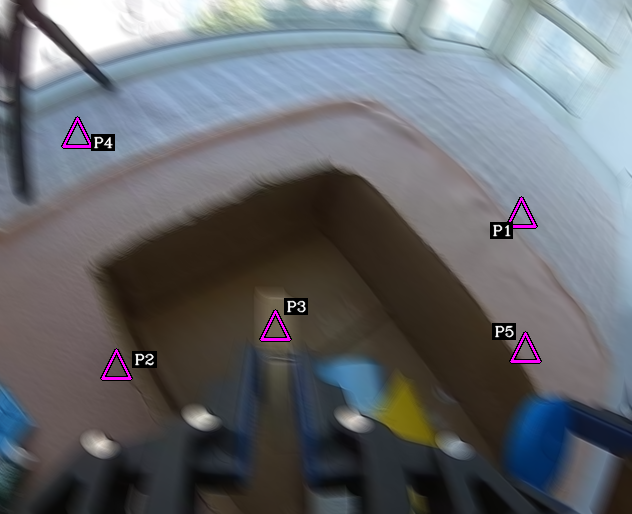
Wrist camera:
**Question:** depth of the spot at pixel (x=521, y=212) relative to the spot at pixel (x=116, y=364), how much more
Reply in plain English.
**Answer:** Approximately 220 millimeters.

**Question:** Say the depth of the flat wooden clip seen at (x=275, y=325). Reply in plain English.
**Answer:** I'd say 127 millimeters.

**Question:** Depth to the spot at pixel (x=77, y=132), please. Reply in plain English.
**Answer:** 260 millimeters from the camera.

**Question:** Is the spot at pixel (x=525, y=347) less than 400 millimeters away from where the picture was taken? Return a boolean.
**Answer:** True

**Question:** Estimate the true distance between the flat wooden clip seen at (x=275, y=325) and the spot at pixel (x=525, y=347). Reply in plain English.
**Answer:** That's roughly 254 millimeters.

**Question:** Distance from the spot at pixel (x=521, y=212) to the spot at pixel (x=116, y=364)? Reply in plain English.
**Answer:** approx 469 millimeters

